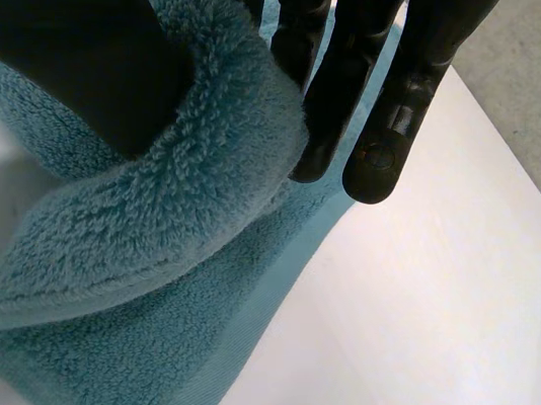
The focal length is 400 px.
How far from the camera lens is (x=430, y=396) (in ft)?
0.868

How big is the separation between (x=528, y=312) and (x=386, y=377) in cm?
22.8

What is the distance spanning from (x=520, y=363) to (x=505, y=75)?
421 mm

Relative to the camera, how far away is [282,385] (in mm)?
197

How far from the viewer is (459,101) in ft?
1.859

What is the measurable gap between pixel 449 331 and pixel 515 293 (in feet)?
0.456

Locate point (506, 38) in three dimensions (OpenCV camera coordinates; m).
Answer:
(0.330, -0.230, 0.571)

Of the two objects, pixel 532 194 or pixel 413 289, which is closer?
pixel 413 289

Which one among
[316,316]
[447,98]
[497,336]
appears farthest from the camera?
[447,98]

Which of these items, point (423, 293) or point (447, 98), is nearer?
point (423, 293)

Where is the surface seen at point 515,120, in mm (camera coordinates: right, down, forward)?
(359, -120, 603)

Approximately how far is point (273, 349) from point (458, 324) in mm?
177

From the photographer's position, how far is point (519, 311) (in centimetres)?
38.4

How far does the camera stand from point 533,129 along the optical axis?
23.40 inches

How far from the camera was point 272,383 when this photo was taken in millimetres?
194

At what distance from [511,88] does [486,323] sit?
1.328ft

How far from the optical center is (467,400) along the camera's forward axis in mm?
284

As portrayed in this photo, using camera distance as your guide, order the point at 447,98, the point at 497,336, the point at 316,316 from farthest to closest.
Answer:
the point at 447,98, the point at 497,336, the point at 316,316

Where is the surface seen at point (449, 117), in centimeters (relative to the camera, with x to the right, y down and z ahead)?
(22.4, -10.6, 51.0)

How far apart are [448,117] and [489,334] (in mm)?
279

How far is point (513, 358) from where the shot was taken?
340 mm

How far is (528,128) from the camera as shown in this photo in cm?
59.8

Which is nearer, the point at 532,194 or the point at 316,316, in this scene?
the point at 316,316
